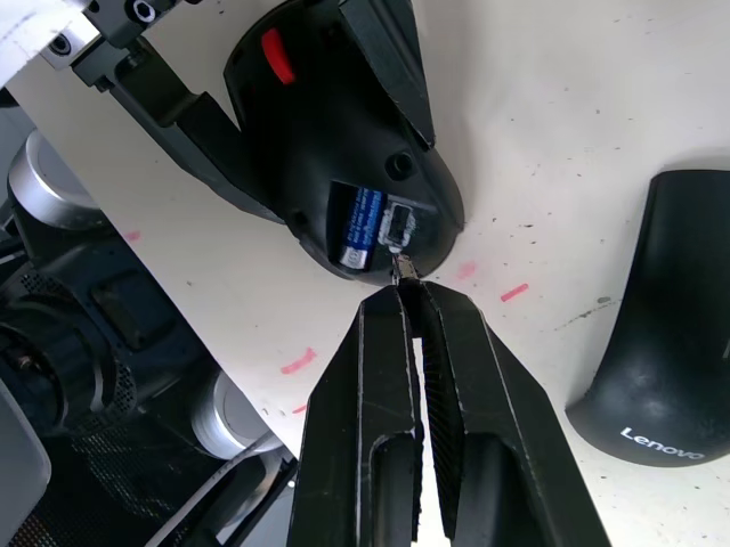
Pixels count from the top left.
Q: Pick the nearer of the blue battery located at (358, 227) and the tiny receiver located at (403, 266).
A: The tiny receiver is nearer the lens.
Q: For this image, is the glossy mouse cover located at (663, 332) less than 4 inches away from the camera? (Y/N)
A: N
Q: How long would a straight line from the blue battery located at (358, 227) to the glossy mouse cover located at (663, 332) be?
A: Around 4.1 inches, point to point.
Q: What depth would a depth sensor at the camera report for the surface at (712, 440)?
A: The camera is 5.7 inches from the surface at (712, 440).
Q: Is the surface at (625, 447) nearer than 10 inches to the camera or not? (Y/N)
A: Y
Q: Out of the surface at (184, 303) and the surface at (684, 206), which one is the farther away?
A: the surface at (184, 303)
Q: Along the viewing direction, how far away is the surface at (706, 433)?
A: Approximately 5.6 inches.
